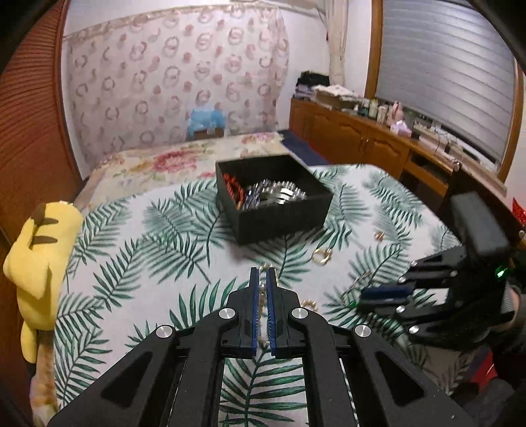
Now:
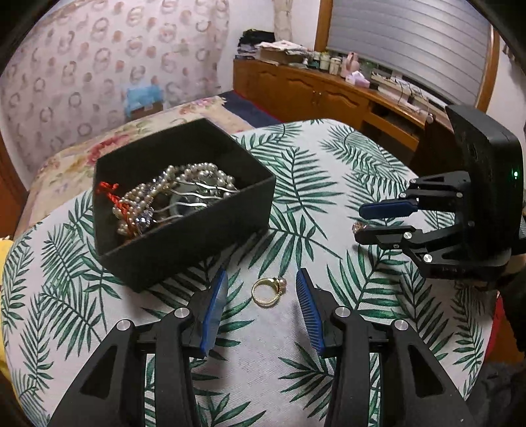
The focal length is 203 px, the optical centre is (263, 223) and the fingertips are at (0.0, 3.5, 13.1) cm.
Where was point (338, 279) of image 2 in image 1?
[362, 260]
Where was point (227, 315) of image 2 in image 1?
[296, 265]
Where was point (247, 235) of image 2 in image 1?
[311, 227]
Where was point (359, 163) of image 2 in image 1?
[386, 199]
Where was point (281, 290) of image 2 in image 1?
[328, 257]
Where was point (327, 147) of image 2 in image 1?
[366, 185]
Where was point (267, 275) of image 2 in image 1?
[321, 248]
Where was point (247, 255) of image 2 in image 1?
[310, 237]
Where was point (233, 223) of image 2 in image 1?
[304, 216]
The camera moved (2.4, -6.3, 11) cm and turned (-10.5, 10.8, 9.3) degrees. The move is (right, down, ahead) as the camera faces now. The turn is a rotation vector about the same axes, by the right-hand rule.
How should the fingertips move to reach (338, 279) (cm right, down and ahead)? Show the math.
Same point in image 1: (362, 260)
Lens distortion: noticeable, but triangulation still works here
With the camera's turn undone = (362, 260) rotated by (10.5, -10.8, -9.3) degrees = (319, 209)
Shift in y = 209 - 279 = -70 px
Pixels from centre = 209 - 223 = -14 px
Depth = (focal length × move down - pixels from centre × move ahead) / shift = (203 × (-6.3) - (-14) × 11) / (-70) = (-1278.9 - (-154)) / (-70) = -1124.9 / (-70) = 16.1 cm
Right of the camera ≈ 6.5 cm
Down from the camera ≈ 4.7 cm
From the fingertips = (right, down, depth) - fingertips = (6.5, 4.7, 16.1) - (0.0, 3.5, 13.1) = (6.5, 1.2, 3.0) cm
Between the fingers? no
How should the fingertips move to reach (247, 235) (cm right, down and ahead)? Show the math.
Same point in image 1: (311, 227)
Lens distortion: small
With the camera's turn undone = (311, 227) rotated by (10.5, -10.8, -9.3) degrees = (269, 185)
Shift in y = 185 - 235 = -50 px
Pixels from centre = 185 - 223 = -38 px
Depth = (focal length × move down - pixels from centre × move ahead) / shift = (203 × (-6.3) - (-38) × 11) / (-50) = (-1278.9 - (-418)) / (-50) = -860.9 / (-50) = 17.2 cm
Right of the camera = (x - centre x) × depth / focal length = (247 - 263) × 17.2 / 203 = -1.4 cm
Down from the camera = (y - centre y) × depth / focal length = (235 - 223) × 17.2 / 203 = 1.0 cm
From the fingertips = (right, down, depth) - fingertips = (-1.4, 1.0, 17.2) - (0.0, 3.5, 13.1) = (-1.4, -2.5, 4.1) cm
Between the fingers? no
